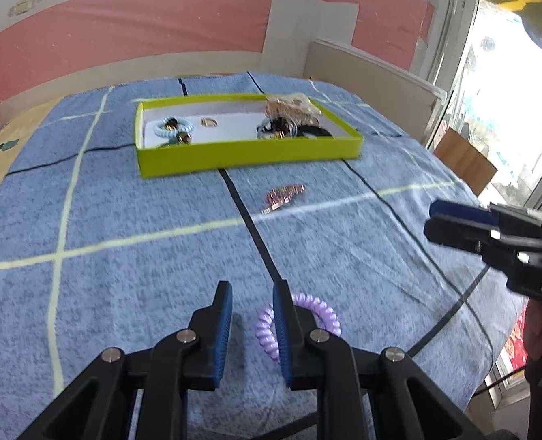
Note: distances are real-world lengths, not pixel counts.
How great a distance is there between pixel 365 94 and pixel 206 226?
46.19 inches

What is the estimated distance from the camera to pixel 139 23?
86.7 cm

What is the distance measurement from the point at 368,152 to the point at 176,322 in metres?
0.345

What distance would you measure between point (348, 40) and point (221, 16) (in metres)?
0.711

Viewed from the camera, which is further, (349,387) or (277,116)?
(277,116)

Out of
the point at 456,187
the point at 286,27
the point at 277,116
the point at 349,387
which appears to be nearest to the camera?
the point at 349,387

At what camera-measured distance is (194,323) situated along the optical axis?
0.282ft

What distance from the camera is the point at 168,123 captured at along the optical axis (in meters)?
0.285

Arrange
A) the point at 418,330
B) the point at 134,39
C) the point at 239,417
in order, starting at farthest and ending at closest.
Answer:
the point at 134,39 > the point at 418,330 > the point at 239,417

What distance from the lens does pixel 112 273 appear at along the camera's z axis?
5.74 inches

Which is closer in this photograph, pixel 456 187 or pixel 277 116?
pixel 277 116

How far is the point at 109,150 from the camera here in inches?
9.61

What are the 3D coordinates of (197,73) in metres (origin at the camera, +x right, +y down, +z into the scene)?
(-0.414, -0.859, 1.231)

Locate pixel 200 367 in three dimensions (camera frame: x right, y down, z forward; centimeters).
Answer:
(-2.1, 4.5, 6.4)

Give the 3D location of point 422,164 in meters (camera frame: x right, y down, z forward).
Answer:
(0.273, -0.098, 0.379)

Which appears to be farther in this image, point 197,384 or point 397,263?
point 397,263

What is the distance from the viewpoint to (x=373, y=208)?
0.829 feet

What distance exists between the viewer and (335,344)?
7.2 cm

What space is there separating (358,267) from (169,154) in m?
0.195

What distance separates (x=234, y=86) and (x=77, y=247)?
43.0 centimetres

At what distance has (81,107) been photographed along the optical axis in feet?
1.095

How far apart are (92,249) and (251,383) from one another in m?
0.150

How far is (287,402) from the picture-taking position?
4.32 inches
